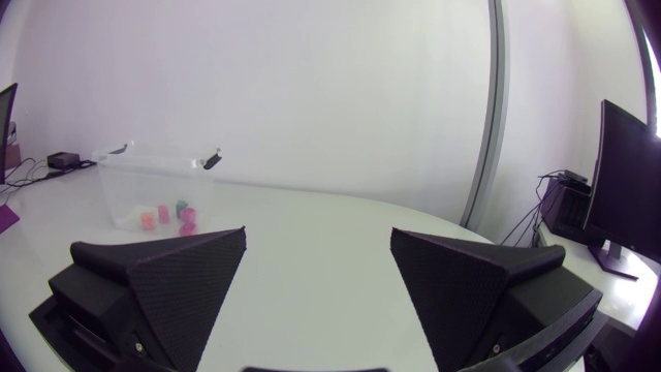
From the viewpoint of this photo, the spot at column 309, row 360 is 222 mm away.
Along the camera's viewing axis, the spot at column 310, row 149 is 785 mm out.
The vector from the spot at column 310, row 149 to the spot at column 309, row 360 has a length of 643 mm.
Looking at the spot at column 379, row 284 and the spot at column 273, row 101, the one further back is the spot at column 273, row 101.
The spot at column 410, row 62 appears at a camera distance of 712 mm.
